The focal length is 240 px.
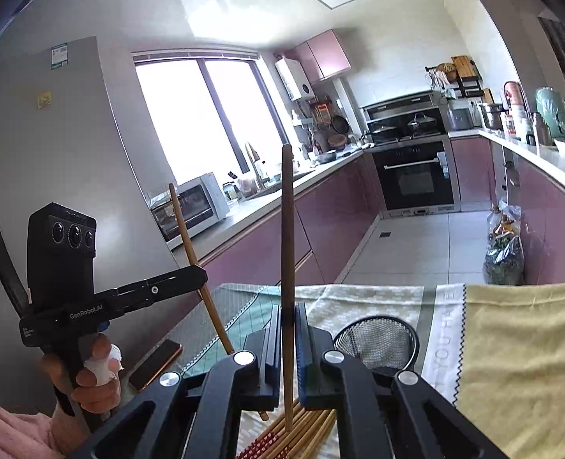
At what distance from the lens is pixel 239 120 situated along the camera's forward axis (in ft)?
6.647

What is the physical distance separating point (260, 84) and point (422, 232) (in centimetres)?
221.6

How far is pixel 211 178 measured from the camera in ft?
3.841

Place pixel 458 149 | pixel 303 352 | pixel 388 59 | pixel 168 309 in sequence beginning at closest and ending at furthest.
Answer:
pixel 303 352 → pixel 168 309 → pixel 458 149 → pixel 388 59

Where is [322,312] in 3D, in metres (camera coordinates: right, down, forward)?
(0.071, 0.146, 0.401)

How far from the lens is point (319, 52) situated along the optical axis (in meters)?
2.188

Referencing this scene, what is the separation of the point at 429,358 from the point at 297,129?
2.484 metres

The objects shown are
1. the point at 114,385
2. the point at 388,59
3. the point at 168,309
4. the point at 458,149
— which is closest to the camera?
the point at 114,385

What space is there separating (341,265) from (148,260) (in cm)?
135.5

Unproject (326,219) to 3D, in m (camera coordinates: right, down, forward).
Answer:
(0.293, -0.071, 1.591)

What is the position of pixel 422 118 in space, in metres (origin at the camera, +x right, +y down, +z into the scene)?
(1.371, -1.145, 1.904)

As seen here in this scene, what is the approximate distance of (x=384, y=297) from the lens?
14.52 inches

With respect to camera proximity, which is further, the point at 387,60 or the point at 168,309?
the point at 387,60

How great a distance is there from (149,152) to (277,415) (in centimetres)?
149.1

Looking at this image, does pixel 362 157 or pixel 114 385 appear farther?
pixel 362 157

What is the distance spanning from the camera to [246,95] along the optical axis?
2.128m

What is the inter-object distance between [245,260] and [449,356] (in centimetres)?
88.5

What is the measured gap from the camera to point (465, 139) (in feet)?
5.164

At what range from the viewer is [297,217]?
133.0 centimetres

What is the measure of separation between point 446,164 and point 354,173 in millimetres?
920

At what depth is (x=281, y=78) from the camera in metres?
2.289

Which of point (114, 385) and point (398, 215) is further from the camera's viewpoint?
point (398, 215)

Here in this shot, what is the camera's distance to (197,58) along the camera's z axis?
1.622 m
